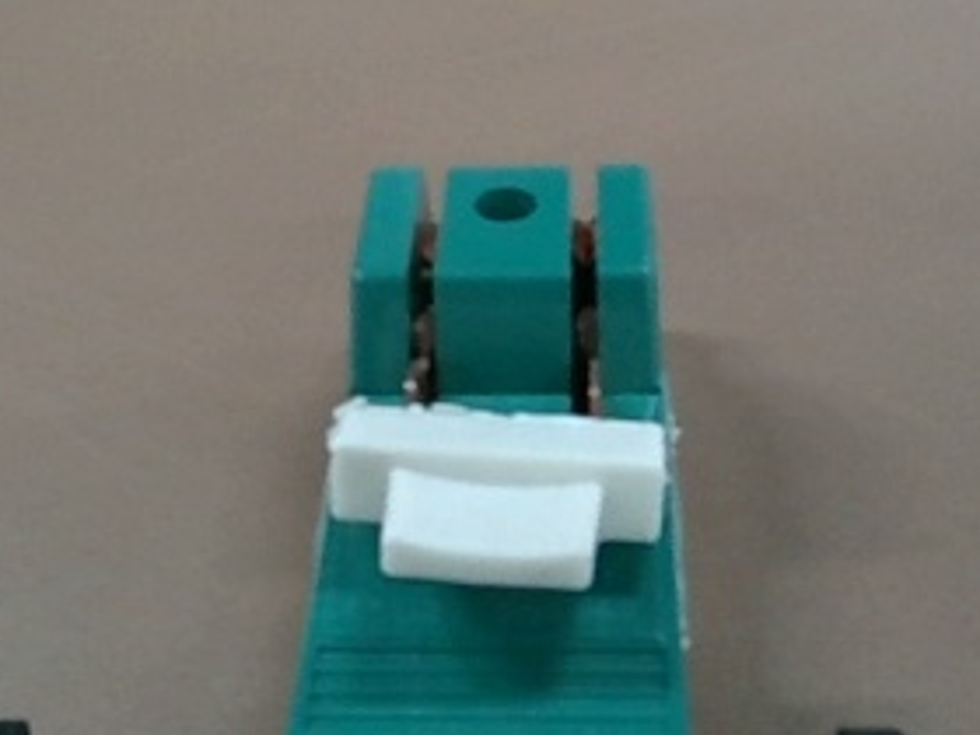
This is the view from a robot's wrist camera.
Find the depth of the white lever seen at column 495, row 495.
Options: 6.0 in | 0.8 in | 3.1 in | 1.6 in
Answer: 6.0 in
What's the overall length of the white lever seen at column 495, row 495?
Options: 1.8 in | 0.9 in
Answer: 0.9 in
